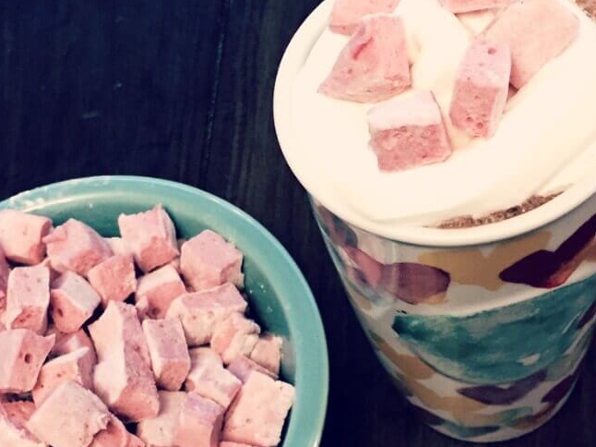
Question: What's the range from the camera to the square marshmallow piece at (20, 235) in centimetres? Reply in plain English.
Answer: The square marshmallow piece at (20, 235) has a depth from the camera of 49.7 centimeters.

Question: Quick one: depth of the tall drink cup at (477, 281) in centimetres? Reply in plain English.
Answer: The tall drink cup at (477, 281) lies at roughly 39.7 centimeters from the camera.

Question: How far does the pink marshmallow cube at (124, 364) lie from the point of view of this shot in centimetres? Reply in plain English.
Answer: In this image, the depth of the pink marshmallow cube at (124, 364) is roughly 45.5 centimeters.

Question: Between point (502, 339) and point (173, 38), what's closest to the camera? Reply in plain English.
Answer: Comparing how far point (502, 339) and point (173, 38) are from the camera, the nearer is point (502, 339).

Question: Let me know how far beyond point (194, 378) point (148, 73) sits along the viewing direction. Use centimetres. Reply in plain English.
Answer: From the camera, point (148, 73) is more distant than point (194, 378) by 12.6 centimeters.

Question: Give me the range from the camera to the cup rim at (478, 231). Use centimetres. Reply in plain English.
Answer: The cup rim at (478, 231) is at a depth of 37.9 centimeters.

Question: Please give distance of the square marshmallow piece at (20, 235) from the cup rim at (478, 231). Use centimetres. Reply in plain English.
Answer: The direct distance between the square marshmallow piece at (20, 235) and the cup rim at (478, 231) works out to 17.7 centimeters.

Question: I'd like to know the distance between point (502, 339) and the tall drink cup at (477, 281). Use centimetres. Reply in plain English.
Answer: The real-world distance between point (502, 339) and the tall drink cup at (477, 281) is approximately 3.3 centimeters.

